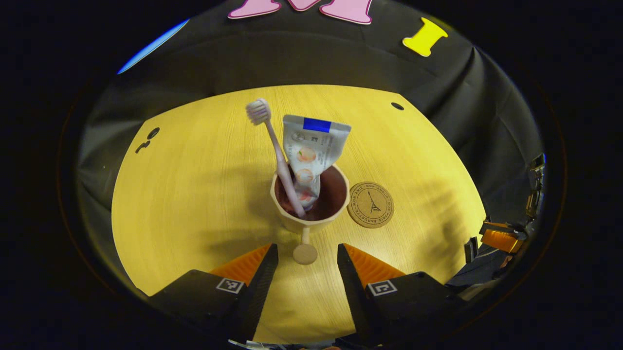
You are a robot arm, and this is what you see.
Q1. the depth at the round cork coaster near [371, 204]? I need it in centimetres. Just the number.
A1. 24.6

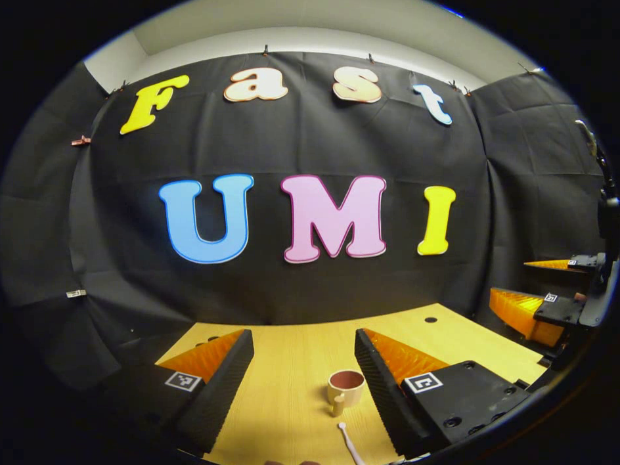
Q2. the depth at the worktop near [295, 391]? I need it in centimetres. Just the number.
A2. 37.4

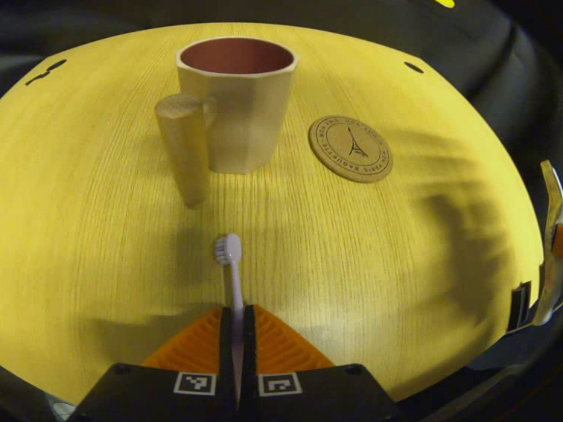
Q3. the depth at the wooden desktop near [62, 232]? I need it in centimetres. Just the number.
A3. 13.1

